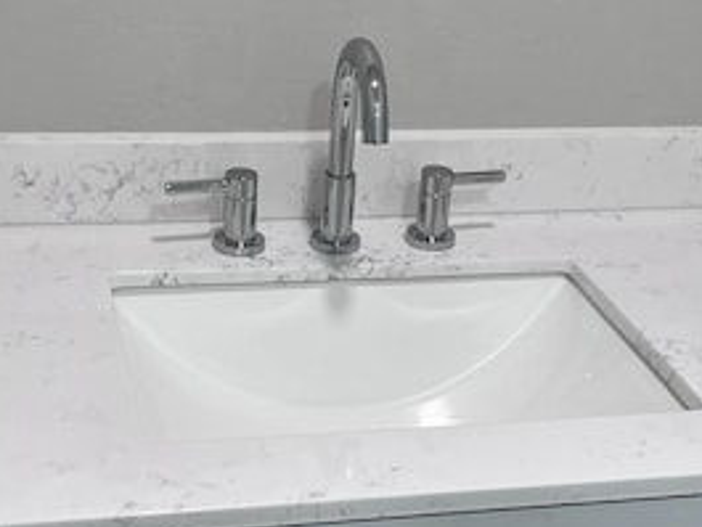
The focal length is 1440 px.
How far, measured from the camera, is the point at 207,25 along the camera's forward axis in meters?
1.41

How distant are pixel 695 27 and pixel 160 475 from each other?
2.69 ft

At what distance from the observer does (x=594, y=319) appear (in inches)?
54.4

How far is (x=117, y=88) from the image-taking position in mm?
1417

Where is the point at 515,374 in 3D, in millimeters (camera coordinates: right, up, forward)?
(159, -108, 1386)

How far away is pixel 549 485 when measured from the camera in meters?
1.05

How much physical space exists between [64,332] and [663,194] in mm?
694

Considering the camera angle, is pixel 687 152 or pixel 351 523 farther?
pixel 687 152

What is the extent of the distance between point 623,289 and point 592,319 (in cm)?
4

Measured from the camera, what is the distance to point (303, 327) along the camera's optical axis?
1391 millimetres

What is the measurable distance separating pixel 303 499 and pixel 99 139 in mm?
543

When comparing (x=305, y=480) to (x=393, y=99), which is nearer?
(x=305, y=480)

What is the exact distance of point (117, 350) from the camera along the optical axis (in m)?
1.20

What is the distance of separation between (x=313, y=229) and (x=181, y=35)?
0.76 ft

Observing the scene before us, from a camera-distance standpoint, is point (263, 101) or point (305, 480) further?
point (263, 101)

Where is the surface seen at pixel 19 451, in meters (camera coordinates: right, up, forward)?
(-0.24, -0.14, 1.04)

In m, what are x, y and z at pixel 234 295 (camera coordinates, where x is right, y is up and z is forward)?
(-0.11, -0.03, 1.38)

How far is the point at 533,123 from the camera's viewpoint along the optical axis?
1.53 m

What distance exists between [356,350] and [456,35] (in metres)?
0.34

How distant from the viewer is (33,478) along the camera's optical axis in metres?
1.01

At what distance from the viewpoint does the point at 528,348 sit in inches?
55.2
